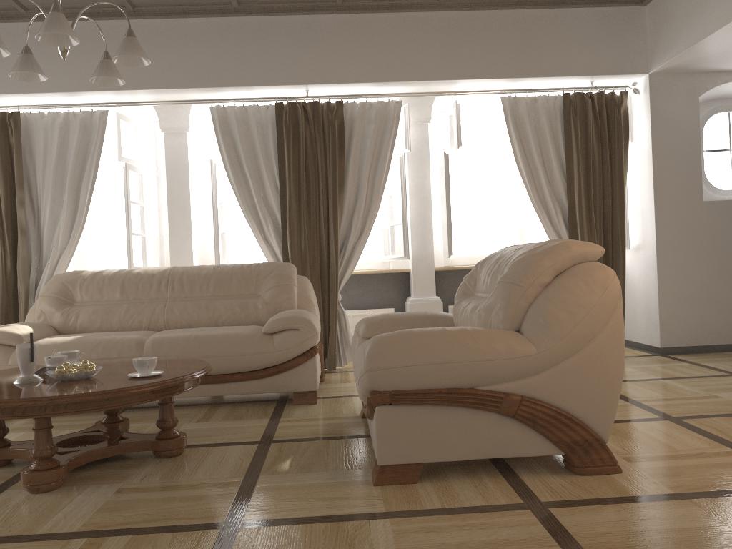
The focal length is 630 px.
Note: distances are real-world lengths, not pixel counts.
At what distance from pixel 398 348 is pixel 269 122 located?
335 cm

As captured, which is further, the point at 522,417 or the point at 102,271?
the point at 102,271

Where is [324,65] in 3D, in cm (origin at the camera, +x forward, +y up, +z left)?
(505, 167, 33)

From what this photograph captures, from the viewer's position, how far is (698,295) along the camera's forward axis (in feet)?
17.1

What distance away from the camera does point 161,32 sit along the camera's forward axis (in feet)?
16.4

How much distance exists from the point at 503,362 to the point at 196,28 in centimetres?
394

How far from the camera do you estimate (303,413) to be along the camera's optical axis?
143 inches

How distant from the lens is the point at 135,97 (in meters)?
5.18

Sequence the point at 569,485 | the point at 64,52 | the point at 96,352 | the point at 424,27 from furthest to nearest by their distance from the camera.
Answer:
1. the point at 424,27
2. the point at 96,352
3. the point at 64,52
4. the point at 569,485

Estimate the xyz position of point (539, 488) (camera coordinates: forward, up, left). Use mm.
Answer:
(2257, -762, -617)

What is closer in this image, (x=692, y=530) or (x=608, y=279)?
(x=692, y=530)

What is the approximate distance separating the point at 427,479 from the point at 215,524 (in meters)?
0.80

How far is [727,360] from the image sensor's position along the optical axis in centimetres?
478

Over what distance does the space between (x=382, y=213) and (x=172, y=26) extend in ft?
7.90

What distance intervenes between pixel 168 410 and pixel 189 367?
8.3 inches

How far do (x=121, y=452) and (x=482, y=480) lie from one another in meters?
1.58

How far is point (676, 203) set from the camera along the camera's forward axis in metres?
5.19

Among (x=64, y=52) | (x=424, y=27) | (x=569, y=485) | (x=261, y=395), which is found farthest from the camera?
(x=424, y=27)

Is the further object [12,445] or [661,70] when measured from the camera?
[661,70]

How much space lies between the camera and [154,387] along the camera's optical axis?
8.33 feet

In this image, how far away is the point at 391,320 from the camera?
3329 mm

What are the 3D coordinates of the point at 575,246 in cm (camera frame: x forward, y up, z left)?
(255, 11, -84)

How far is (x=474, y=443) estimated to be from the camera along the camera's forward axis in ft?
7.75
